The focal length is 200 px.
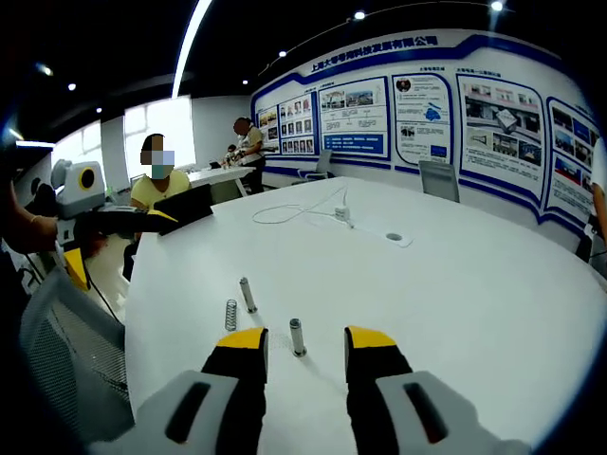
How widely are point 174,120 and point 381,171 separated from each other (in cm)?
441.6

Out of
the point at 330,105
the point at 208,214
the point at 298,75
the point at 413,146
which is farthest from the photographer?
the point at 298,75

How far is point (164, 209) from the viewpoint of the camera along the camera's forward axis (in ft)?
1.72

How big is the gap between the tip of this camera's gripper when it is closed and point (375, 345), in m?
0.06

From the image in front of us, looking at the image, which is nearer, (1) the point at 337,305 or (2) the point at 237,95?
(1) the point at 337,305

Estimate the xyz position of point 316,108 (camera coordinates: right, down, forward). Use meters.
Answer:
(0.140, -1.962, 2.650)

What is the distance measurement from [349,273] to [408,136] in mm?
2103

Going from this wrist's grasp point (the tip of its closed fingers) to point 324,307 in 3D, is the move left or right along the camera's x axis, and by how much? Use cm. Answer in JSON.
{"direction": "right", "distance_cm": 2.1}

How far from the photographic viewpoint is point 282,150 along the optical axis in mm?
3706

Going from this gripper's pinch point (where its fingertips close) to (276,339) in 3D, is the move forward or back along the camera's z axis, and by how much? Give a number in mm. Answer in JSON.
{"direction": "forward", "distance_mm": 99}

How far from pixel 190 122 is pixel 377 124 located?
4.03 meters

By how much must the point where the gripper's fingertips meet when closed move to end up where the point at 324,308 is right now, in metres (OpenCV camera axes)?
(0.021, 0.044, 0.147)

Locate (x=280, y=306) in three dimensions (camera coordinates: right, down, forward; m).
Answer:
(-0.040, 0.106, 0.279)

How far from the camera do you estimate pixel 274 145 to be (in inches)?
152.33

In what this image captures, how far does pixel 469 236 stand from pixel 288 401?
59.1cm

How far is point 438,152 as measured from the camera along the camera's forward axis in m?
1.58

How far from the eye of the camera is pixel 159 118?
2961 millimetres

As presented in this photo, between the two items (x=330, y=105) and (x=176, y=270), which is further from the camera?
(x=330, y=105)

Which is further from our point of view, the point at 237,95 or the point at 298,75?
the point at 237,95

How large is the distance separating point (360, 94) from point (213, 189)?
227.0 centimetres

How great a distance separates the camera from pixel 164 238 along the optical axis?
1.713 feet

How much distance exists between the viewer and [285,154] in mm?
3670

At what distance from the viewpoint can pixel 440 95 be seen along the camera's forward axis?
1277mm

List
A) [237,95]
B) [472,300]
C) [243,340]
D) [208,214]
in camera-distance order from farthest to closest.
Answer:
[237,95] → [208,214] → [472,300] → [243,340]

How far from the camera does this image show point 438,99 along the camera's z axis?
131.6 cm

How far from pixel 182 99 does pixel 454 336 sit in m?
5.35

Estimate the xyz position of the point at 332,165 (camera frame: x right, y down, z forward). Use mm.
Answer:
(377, -1043, 2851)
